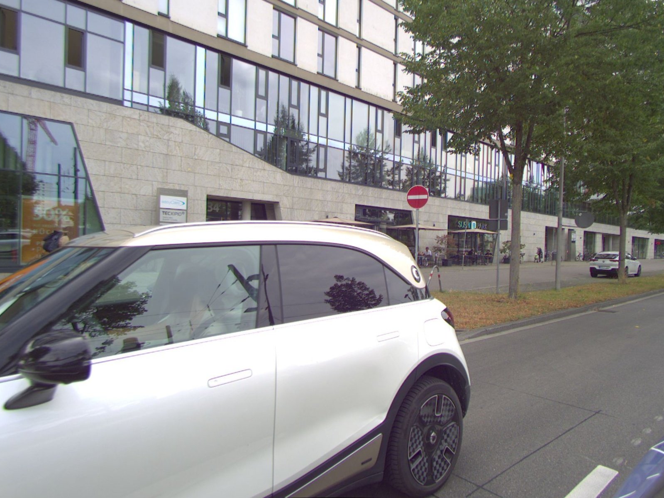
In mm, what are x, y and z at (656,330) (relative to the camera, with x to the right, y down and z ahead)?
(6171, 1500, 7823)

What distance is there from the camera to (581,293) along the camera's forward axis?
12961 mm

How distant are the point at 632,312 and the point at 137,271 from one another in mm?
12005

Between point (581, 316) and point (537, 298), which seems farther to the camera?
point (537, 298)

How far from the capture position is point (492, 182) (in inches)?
1415

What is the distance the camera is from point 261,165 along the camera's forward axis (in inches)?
820

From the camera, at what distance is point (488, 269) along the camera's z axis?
27.0 m

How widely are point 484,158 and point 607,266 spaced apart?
13663 millimetres

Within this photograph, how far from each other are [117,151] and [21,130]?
3096 millimetres

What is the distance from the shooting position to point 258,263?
6.70ft

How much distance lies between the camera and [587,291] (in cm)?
1348

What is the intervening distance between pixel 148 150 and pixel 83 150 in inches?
93.1

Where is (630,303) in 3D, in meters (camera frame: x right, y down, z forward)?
(8.73, 1.55, 12.06)

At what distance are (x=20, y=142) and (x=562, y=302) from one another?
59.5ft

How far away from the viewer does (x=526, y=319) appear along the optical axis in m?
8.52

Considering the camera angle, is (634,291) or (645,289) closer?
(634,291)

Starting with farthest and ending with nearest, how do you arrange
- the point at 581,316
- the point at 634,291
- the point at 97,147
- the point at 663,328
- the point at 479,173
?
1. the point at 479,173
2. the point at 97,147
3. the point at 634,291
4. the point at 581,316
5. the point at 663,328

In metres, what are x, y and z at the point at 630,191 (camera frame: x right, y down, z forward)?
(13.45, -2.48, 18.48)

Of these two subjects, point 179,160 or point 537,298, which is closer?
point 537,298

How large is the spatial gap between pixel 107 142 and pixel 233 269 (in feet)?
55.7

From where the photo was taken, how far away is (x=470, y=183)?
3595 cm

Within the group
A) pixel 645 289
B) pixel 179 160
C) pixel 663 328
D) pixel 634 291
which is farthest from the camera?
pixel 179 160

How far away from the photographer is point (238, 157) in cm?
2000
